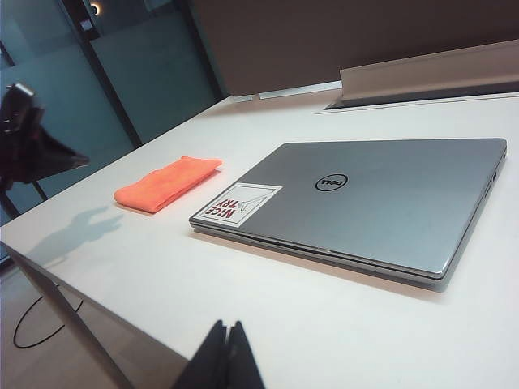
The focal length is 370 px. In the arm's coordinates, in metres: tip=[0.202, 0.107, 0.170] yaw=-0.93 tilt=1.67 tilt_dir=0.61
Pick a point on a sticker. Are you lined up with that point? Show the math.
Sticker: pixel (235, 206)
Spot straight below the gripper: below the picture
Error right in the picture ≈ -0.076 m
Error up in the picture ≈ 0.355 m
Picture right, in the arm's axes = (cos(yaw), sin(yaw)) = (cos(-0.93), sin(-0.93)) = (0.598, -0.802)
Picture up, in the arm's axes = (-sin(yaw), cos(yaw)) = (0.802, 0.598)
Move = error right · picture right + error up · picture up = -0.076 · (0.598, -0.802) + 0.355 · (0.802, 0.598) = (0.239, 0.273) m
New position = tip + move = (0.202, 0.107) + (0.239, 0.273) = (0.441, 0.380) m
Length of the move = √(0.239² + 0.273²) = 0.363 m
Lined up (within 0.02 m)? 0.363 ≥ 0.02, so no
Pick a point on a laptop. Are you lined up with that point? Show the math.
Laptop: pixel (384, 208)
Spot straight below the gripper: below the picture
Error right in the picture ≈ 0.091 m
Error up in the picture ≈ 0.258 m
Picture right, in the arm's axes = (cos(yaw), sin(yaw)) = (cos(-0.93), sin(-0.93)) = (0.598, -0.802)
Picture up, in the arm's axes = (-sin(yaw), cos(yaw)) = (0.802, 0.598)
Move = error right · picture right + error up · picture up = 0.091 · (0.598, -0.802) + 0.258 · (0.802, 0.598) = (0.261, 0.081) m
New position = tip + move = (0.202, 0.107) + (0.261, 0.081) = (0.463, 0.188) m
Length of the move = √(0.261² + 0.081²) = 0.273 m
Lined up (within 0.02 m)? 0.273 ≥ 0.02, so no
